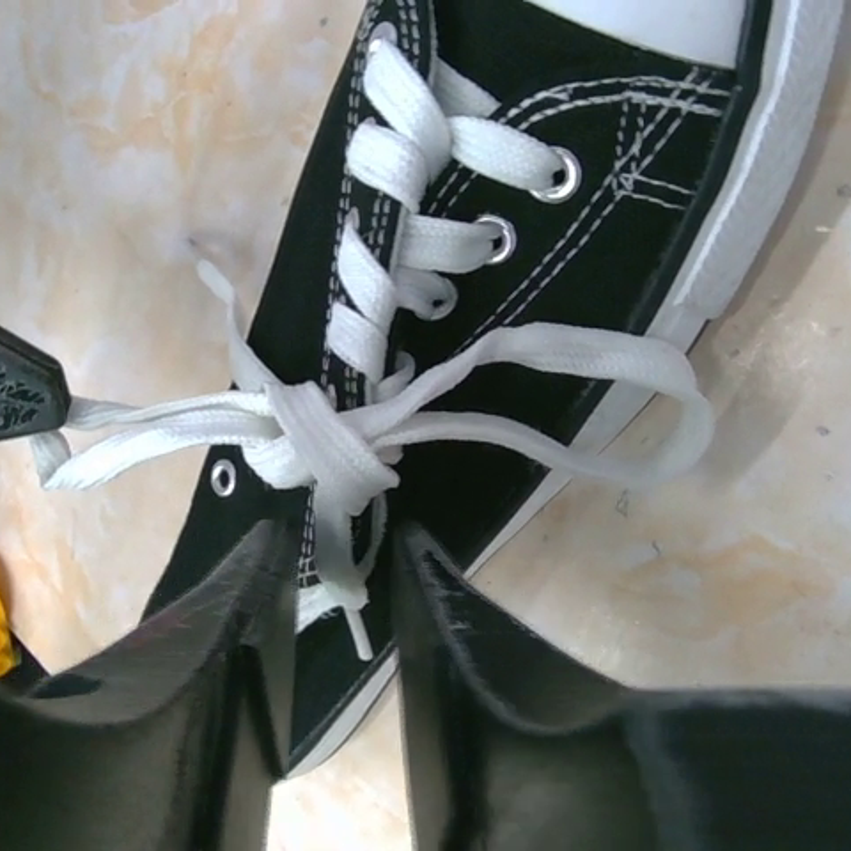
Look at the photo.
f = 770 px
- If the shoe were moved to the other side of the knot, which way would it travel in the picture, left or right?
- left
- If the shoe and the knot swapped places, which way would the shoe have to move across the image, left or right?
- left
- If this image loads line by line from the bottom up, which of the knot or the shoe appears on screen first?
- the knot
